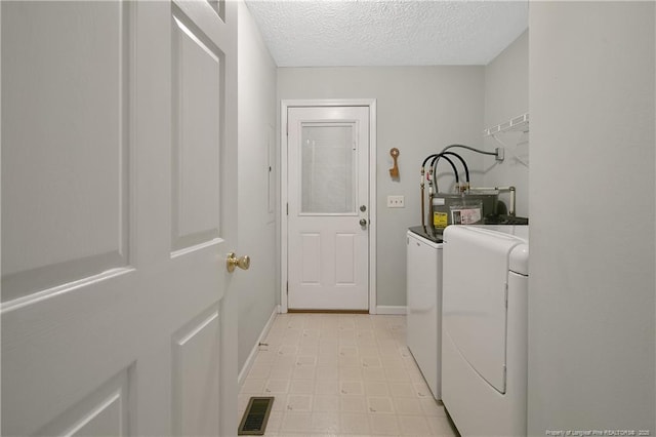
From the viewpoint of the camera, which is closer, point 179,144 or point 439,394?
point 179,144

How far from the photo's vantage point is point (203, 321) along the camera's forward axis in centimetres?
86

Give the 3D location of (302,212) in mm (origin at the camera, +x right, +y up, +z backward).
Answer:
(-249, 56, -3207)

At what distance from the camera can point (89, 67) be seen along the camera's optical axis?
1.57ft

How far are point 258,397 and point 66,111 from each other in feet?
5.93

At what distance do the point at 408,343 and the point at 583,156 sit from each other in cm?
197

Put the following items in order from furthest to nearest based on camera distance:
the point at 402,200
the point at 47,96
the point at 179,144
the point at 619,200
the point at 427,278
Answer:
1. the point at 402,200
2. the point at 427,278
3. the point at 179,144
4. the point at 619,200
5. the point at 47,96

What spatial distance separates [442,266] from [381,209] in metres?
1.49

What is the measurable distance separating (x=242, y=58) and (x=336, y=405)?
82.9 inches

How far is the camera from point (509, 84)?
2668 millimetres

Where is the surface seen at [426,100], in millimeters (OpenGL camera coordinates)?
(951, 1138, -3113)

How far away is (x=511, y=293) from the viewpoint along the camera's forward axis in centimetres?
101

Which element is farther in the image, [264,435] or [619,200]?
[264,435]

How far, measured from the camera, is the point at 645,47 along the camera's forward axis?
0.54 meters

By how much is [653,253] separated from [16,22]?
948mm

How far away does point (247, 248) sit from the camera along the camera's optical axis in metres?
2.16

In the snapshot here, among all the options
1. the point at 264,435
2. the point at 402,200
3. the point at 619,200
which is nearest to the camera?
the point at 619,200

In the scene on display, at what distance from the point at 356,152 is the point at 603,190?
2.61 metres

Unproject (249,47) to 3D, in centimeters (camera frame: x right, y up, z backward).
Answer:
(-53, 115, -219)

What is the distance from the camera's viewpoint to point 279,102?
3.14 m

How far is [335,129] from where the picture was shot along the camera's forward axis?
3170 millimetres

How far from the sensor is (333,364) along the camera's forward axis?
7.17 ft

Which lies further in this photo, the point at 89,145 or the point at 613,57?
the point at 613,57
